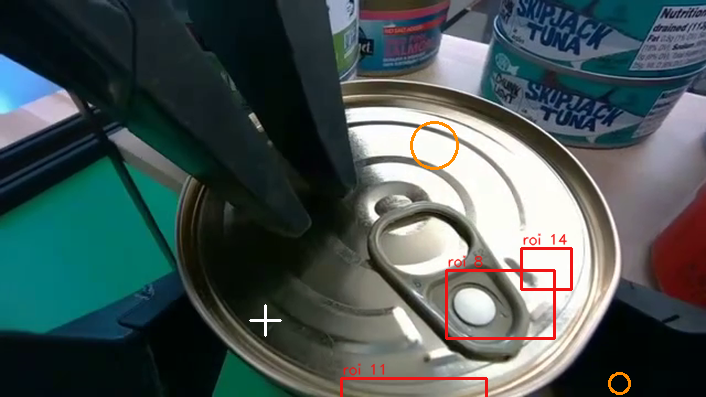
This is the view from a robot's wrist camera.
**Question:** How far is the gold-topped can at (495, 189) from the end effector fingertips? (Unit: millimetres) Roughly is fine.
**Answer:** 40

